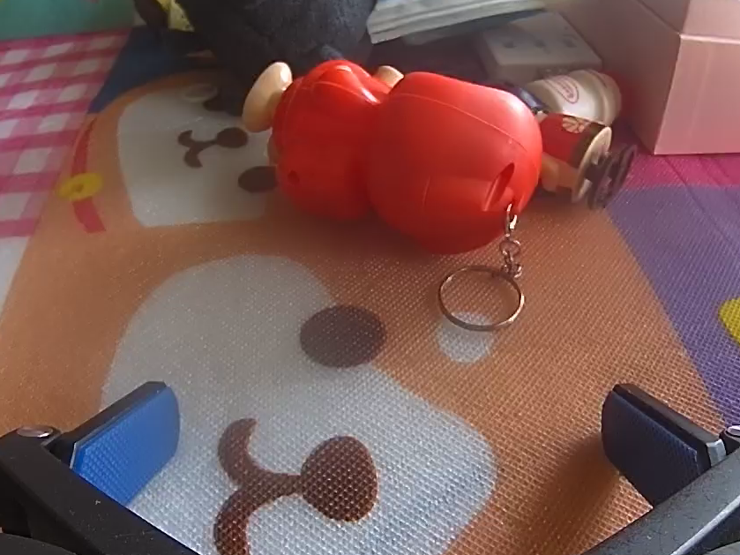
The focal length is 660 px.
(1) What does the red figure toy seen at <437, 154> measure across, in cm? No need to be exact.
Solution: 4 centimetres.
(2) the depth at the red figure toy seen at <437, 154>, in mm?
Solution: 172 millimetres.
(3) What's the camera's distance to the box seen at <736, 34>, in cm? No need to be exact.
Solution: 21 centimetres.
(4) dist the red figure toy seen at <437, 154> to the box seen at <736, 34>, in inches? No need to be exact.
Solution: 5 inches.
